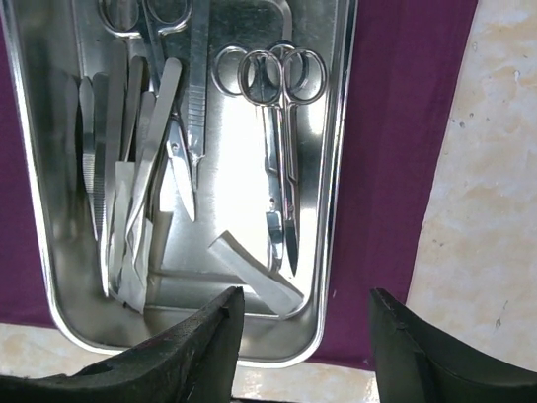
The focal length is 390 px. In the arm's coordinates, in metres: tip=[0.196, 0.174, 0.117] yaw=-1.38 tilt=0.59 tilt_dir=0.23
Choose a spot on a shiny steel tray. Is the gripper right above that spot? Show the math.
Shiny steel tray: pixel (57, 40)
Where the gripper would land: (312, 227)
Gap right in the picture: about -0.137 m
Gap up in the picture: about 0.105 m
Picture right, in the arm's axes = (cos(yaw), sin(yaw)) = (cos(-1.38), sin(-1.38)) = (0.190, -0.982)
Picture up, in the arm's axes = (-sin(yaw), cos(yaw)) = (0.982, 0.190)
Move = gap right * picture right + gap up * picture up = -0.137 * (0.190, -0.982) + 0.105 * (0.982, 0.190) = (0.077, 0.154) m
New position = tip + move = (0.196, 0.174) + (0.077, 0.154) = (0.273, 0.328) m
Distance to move = sqrt(0.077^2 + 0.154^2) = 0.172 m
Lined up (within 0.02 m)? 0.172 >= 0.02, so no
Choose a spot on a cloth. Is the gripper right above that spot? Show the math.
Cloth: pixel (411, 41)
Where the gripper would land: (312, 227)
Gap right in the picture: about 0.054 m
Gap up in the picture: about 0.107 m
Picture right, in the arm's axes = (cos(yaw), sin(yaw)) = (cos(-1.38), sin(-1.38)) = (0.190, -0.982)
Picture up, in the arm's axes = (-sin(yaw), cos(yaw)) = (0.982, 0.190)
Move = gap right * picture right + gap up * picture up = 0.054 * (0.190, -0.982) + 0.107 * (0.982, 0.190) = (0.115, -0.033) m
New position = tip + move = (0.196, 0.174) + (0.115, -0.033) = (0.311, 0.141) m
Distance to move = sqrt(0.115^2 + (-0.033)^2) = 0.120 m
Lined up (within 0.02 m)? 0.120 >= 0.02, so no
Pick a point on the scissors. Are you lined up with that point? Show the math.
Scissors: pixel (150, 27)
Where the gripper would land: (312, 227)
Gap right in the picture: about -0.090 m
Gap up in the picture: about 0.113 m
Picture right, in the arm's axes = (cos(yaw), sin(yaw)) = (cos(-1.38), sin(-1.38)) = (0.190, -0.982)
Picture up, in the arm's axes = (-sin(yaw), cos(yaw)) = (0.982, 0.190)
Move = gap right * picture right + gap up * picture up = -0.090 * (0.190, -0.982) + 0.113 * (0.982, 0.190) = (0.094, 0.110) m
New position = tip + move = (0.196, 0.174) + (0.094, 0.110) = (0.290, 0.284) m
Distance to move = sqrt(0.094^2 + 0.110^2) = 0.145 m
Lined up (within 0.02 m)? 0.145 >= 0.02, so no
